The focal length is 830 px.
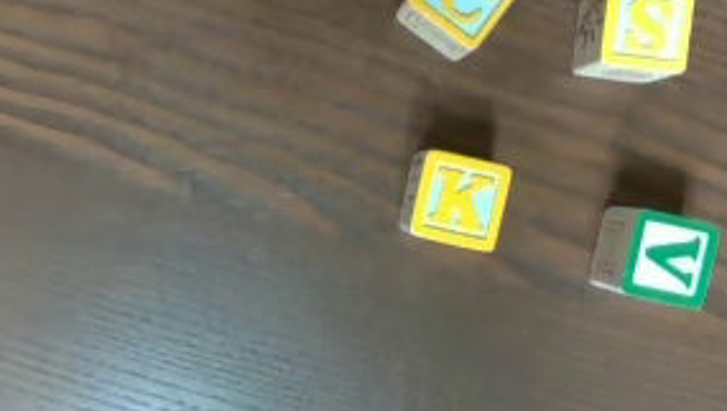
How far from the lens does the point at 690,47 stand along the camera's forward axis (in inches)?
12.88

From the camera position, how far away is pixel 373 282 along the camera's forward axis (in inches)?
12.53

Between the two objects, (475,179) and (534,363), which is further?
(534,363)

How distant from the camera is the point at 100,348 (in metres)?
0.309

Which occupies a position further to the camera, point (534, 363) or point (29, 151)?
point (534, 363)

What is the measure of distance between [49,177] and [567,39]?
0.203 meters

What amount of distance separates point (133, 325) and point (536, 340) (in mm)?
155

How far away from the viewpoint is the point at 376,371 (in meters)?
0.320

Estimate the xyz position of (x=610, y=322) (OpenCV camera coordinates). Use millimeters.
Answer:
(94, 45, 328)

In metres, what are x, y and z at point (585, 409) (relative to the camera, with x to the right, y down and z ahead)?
(0.085, 0.079, 0.328)

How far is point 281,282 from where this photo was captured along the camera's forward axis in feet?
1.034

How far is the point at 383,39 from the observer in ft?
1.037

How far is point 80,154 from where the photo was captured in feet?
1.005

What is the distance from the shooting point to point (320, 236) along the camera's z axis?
0.316m

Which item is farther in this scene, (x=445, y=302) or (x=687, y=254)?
(x=445, y=302)

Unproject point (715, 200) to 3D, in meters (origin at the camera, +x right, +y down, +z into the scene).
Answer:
(0.134, -0.002, 0.330)

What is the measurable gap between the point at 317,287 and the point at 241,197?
45mm

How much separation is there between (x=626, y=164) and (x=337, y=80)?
0.114 meters

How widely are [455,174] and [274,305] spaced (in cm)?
8.5

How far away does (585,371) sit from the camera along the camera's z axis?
327mm

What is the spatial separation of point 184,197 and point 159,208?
10 mm
